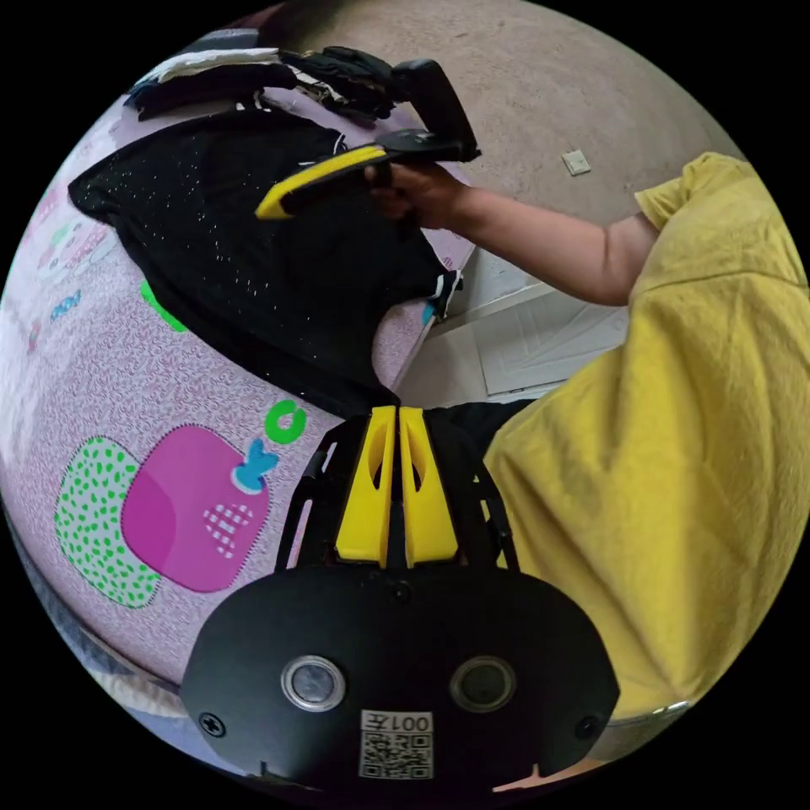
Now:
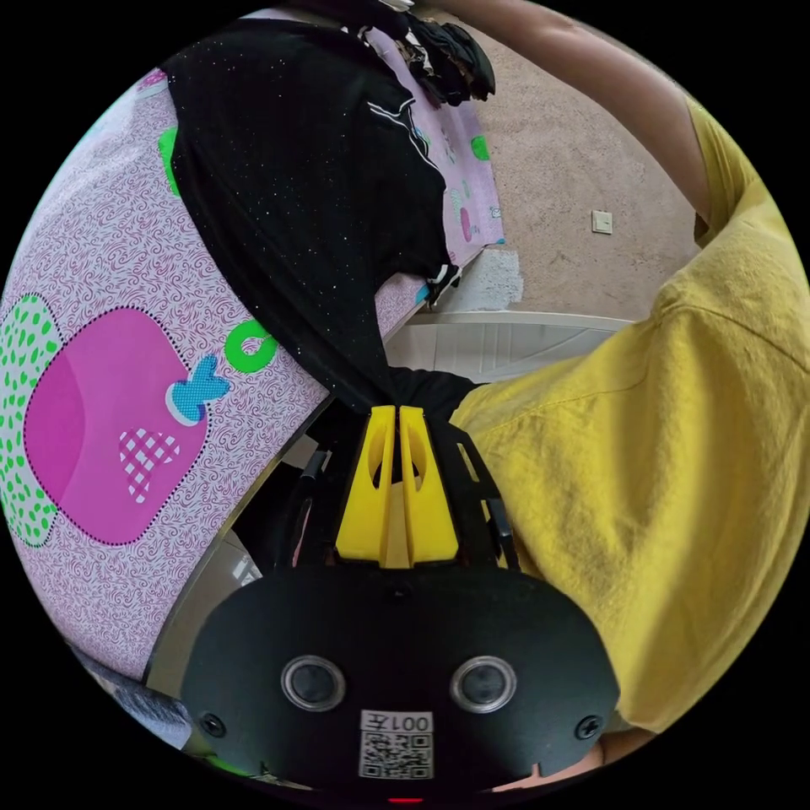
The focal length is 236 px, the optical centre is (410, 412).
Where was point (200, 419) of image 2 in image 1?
[262, 488]
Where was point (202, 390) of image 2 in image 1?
[258, 466]
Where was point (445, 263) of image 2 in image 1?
[441, 274]
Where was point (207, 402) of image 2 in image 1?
[264, 474]
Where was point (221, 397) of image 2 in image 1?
[274, 467]
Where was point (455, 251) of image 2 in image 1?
[449, 255]
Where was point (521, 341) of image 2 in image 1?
[555, 310]
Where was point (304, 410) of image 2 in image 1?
hidden
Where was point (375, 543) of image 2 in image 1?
on the gripper
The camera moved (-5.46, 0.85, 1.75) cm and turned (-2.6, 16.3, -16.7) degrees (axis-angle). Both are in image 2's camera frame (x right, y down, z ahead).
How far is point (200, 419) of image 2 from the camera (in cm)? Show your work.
Match in image 1: (262, 488)
Lens distortion: too large to triangulate
Estimated depth ~ 13.4 cm
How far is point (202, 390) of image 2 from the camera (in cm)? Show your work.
Match in image 1: (258, 466)
Lens distortion: too large to triangulate
Estimated depth ~ 13.4 cm
